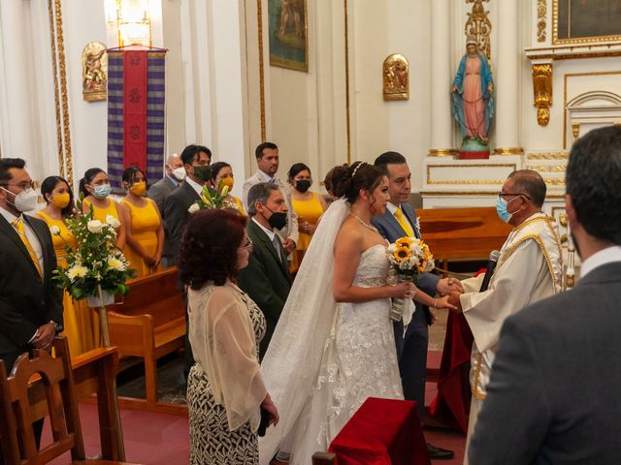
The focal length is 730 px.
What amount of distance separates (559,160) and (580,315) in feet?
35.0

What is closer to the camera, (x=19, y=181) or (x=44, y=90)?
(x=19, y=181)

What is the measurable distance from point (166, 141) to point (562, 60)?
640cm

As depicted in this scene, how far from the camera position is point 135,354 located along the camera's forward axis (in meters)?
5.48

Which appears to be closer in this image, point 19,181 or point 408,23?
point 19,181

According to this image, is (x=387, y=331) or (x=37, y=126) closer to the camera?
(x=387, y=331)

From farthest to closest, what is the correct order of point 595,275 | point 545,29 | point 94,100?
point 545,29 → point 94,100 → point 595,275

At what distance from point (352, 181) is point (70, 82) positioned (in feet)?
22.8

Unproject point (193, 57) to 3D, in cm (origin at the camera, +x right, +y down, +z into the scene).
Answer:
(-139, -208, 868)

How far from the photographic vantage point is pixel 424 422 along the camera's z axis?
4.85 metres

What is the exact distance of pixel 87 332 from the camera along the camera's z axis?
19.6 feet

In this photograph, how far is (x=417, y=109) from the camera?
12.3m

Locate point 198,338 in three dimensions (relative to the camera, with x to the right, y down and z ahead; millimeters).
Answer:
(-439, 416, 2855)

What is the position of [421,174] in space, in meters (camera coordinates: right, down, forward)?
(1.87, -0.97, 12.27)

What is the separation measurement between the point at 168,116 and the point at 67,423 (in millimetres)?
5518

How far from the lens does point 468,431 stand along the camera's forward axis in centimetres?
428

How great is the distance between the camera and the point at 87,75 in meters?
9.38

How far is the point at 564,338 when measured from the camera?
126cm

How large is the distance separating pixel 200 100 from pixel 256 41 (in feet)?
3.57

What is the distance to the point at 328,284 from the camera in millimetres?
4051

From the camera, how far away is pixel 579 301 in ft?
4.18

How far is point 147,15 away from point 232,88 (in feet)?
4.31

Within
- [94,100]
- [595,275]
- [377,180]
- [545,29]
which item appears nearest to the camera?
[595,275]
